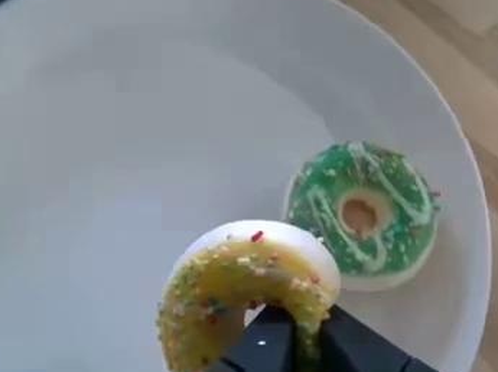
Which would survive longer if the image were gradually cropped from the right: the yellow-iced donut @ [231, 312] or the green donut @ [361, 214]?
the yellow-iced donut
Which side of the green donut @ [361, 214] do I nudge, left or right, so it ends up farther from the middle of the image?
left
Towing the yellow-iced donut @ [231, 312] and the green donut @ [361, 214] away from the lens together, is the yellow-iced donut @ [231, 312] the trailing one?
yes
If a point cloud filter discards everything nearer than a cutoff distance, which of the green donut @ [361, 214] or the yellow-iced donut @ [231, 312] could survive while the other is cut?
the green donut
